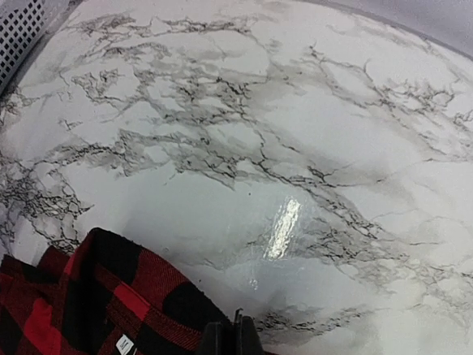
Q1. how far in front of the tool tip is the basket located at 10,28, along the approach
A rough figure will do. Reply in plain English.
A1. 10 inches along the approach axis.

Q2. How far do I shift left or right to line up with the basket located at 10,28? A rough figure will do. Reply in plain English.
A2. 11 inches to the left.

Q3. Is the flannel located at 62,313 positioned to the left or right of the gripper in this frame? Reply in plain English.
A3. That's left.

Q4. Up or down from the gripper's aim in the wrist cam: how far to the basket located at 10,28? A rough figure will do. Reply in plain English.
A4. Around 7 inches up, I think.

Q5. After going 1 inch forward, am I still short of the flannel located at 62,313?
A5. yes

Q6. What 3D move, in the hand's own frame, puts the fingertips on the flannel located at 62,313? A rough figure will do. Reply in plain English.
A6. Move the gripper 4 inches to the left, 2 inches down and 2 inches forward.

